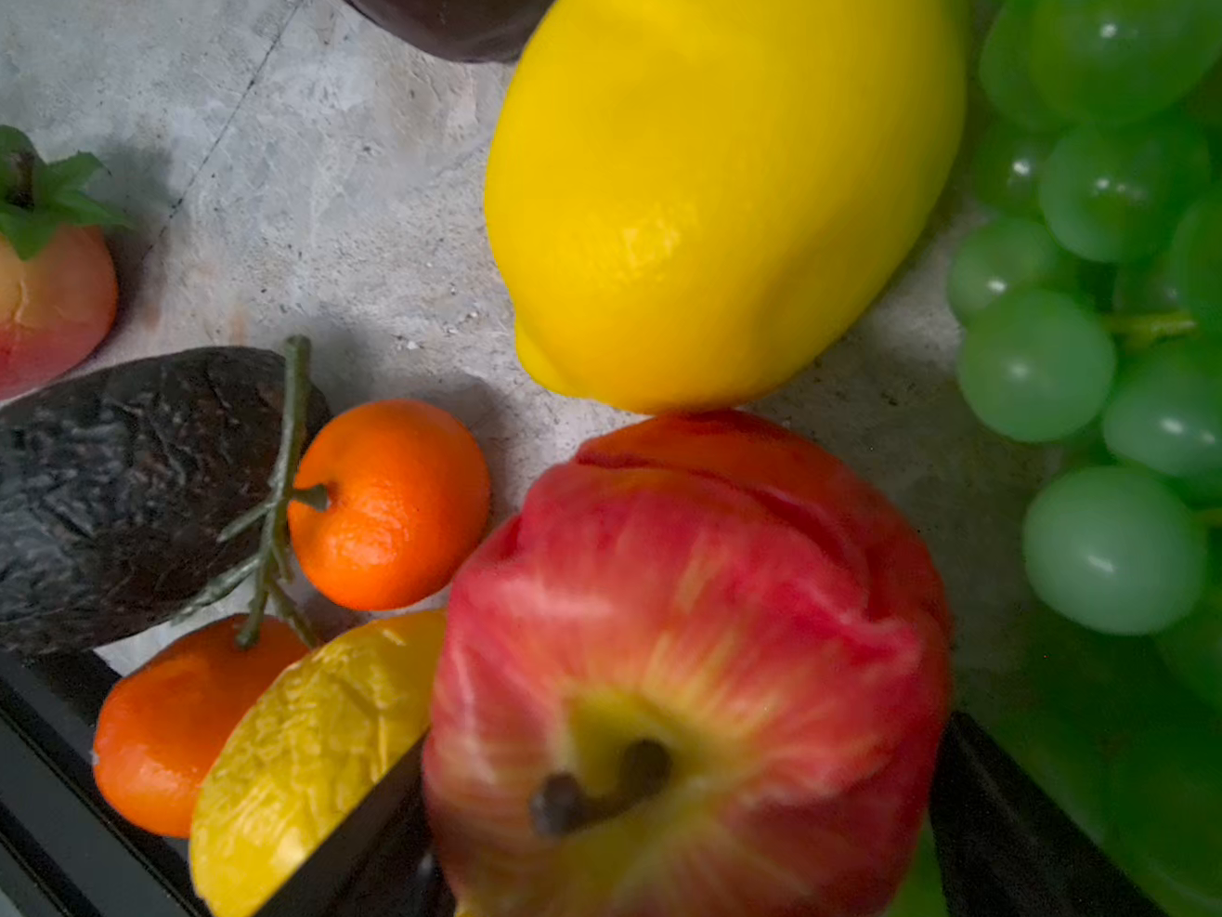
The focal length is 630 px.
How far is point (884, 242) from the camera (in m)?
0.085
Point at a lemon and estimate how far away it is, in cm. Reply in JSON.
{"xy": [731, 123], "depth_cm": 7.4}
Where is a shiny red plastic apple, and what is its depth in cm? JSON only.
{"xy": [694, 675], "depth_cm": 6.3}
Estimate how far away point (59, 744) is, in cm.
19.1
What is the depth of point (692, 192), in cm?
7.6
